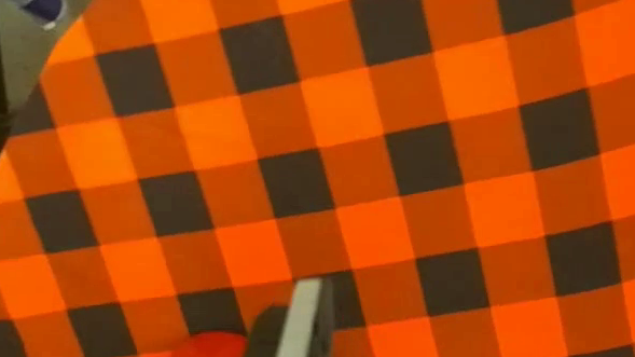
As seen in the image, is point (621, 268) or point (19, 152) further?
point (19, 152)

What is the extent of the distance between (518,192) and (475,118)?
0.05m

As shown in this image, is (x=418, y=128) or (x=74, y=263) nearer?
(x=418, y=128)

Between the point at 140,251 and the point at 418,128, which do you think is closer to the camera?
the point at 418,128

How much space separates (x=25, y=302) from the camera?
572 millimetres

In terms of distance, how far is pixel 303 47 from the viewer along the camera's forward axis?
0.48m

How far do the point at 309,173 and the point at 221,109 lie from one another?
67 mm

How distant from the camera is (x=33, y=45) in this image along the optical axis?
1.22 metres

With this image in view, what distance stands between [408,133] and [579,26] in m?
0.12

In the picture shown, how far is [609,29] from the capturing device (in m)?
0.43

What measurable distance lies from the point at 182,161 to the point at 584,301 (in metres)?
0.27

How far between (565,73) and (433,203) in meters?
0.11

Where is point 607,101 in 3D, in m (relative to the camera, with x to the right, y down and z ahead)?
(0.166, -0.044, 0.441)

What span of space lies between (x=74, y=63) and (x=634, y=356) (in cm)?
39.4

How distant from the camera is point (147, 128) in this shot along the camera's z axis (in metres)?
0.52

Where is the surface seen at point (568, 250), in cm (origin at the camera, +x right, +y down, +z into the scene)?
(15.2, 4.4, 46.6)

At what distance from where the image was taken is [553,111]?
17.70 inches

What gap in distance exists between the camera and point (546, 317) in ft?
1.57

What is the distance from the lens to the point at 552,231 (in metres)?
0.47

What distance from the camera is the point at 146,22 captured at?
0.50 meters

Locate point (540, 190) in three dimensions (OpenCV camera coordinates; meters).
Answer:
(0.133, 0.007, 0.462)
